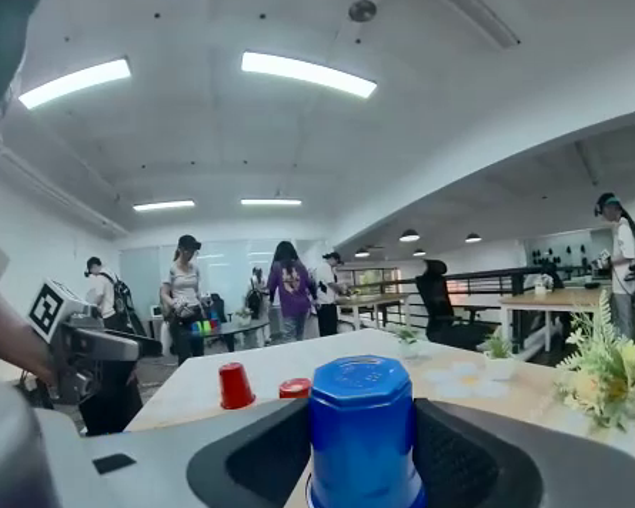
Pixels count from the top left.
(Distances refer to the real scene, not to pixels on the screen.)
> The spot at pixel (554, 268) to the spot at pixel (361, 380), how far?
10.8 feet
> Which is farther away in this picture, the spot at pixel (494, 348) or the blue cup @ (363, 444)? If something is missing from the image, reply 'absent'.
The spot at pixel (494, 348)
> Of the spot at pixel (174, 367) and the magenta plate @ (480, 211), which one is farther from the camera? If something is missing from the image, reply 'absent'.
absent
